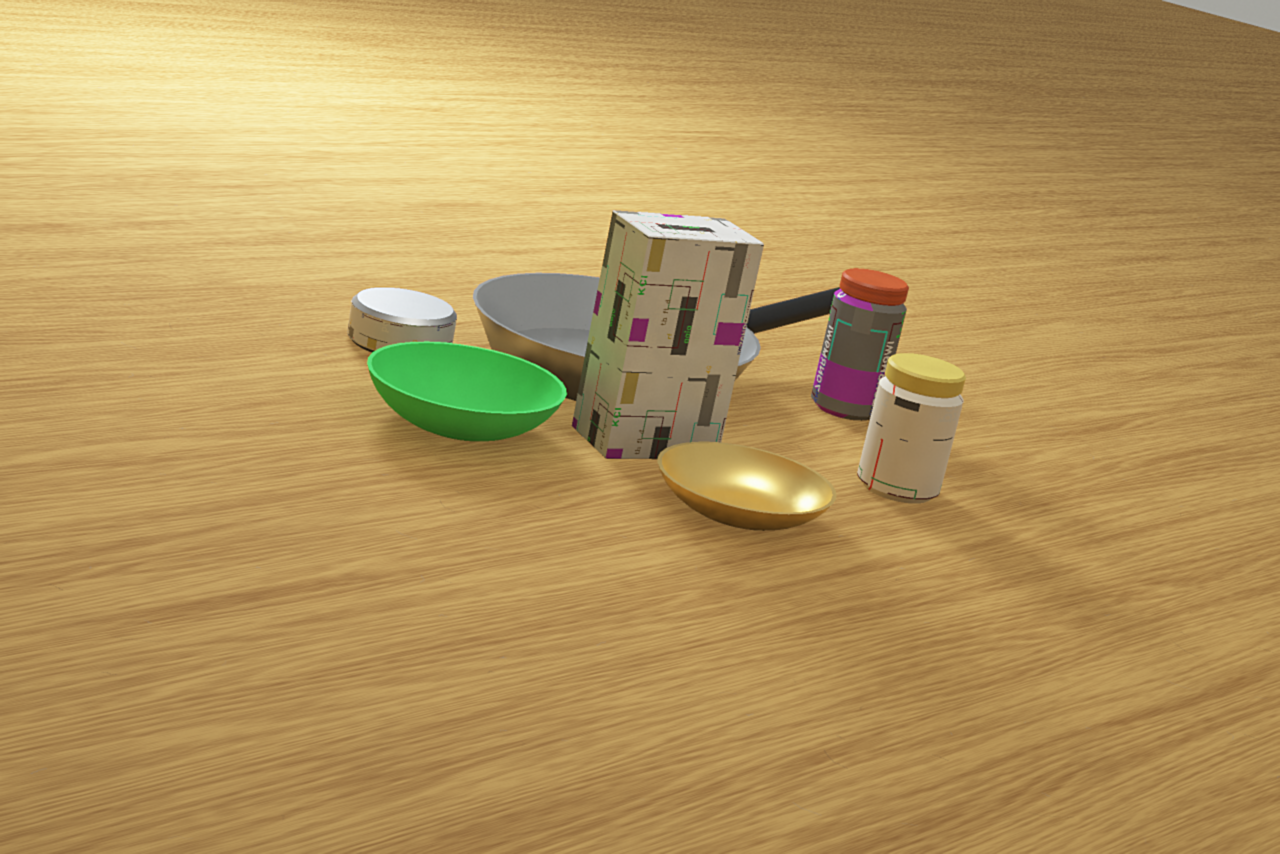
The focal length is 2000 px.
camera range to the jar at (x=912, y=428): 1.47 meters
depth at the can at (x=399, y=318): 1.57 meters
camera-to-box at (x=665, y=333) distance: 1.44 meters
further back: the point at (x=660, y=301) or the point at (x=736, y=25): the point at (x=736, y=25)
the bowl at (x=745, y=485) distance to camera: 1.45 meters
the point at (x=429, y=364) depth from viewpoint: 1.51 meters
